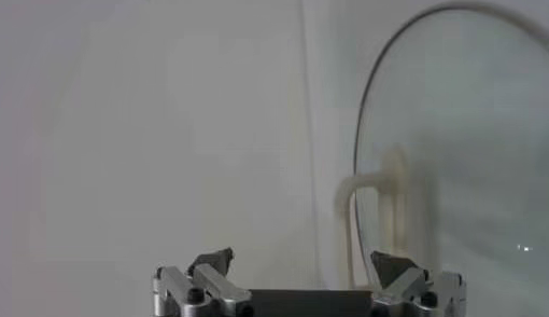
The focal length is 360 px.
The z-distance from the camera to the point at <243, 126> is 22.4 inches.
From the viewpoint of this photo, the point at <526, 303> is 6.9 inches away.
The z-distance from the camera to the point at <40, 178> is 21.5 inches.
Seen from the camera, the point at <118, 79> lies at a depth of 21.0 inches.
